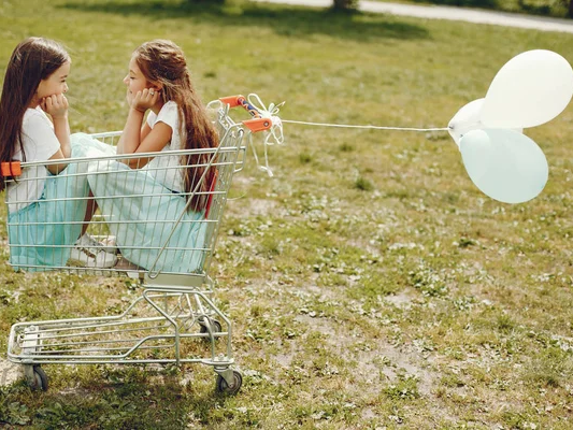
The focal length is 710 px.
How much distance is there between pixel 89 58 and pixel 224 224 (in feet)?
22.9

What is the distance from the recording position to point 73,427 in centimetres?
364

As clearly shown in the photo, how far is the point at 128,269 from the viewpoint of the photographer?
3.85m

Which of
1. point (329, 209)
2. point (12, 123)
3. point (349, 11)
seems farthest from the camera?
point (349, 11)

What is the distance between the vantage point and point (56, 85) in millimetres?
3862

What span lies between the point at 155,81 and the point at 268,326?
1845 millimetres

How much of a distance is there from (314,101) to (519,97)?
7.20 metres

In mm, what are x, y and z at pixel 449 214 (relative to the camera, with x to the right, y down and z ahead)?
(1607, -5, 7033)

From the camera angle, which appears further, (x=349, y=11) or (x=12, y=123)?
(x=349, y=11)

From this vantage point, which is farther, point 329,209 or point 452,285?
point 329,209

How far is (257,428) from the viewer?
3797 mm

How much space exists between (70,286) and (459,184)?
450 centimetres

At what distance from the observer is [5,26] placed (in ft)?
45.9

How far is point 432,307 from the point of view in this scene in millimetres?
5207

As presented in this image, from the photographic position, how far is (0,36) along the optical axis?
42.6 ft

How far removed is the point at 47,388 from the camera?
3.97 meters

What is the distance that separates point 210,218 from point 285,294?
1.49 metres

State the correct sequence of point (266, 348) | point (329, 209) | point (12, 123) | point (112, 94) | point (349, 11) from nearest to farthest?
1. point (12, 123)
2. point (266, 348)
3. point (329, 209)
4. point (112, 94)
5. point (349, 11)

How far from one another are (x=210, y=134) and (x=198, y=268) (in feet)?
2.43

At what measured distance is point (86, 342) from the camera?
421 cm

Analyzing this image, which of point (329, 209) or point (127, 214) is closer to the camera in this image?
point (127, 214)

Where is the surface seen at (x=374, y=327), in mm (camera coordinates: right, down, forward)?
(604, 770, 4894)

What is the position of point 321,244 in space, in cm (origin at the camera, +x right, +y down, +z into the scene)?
(30, 25, 613)
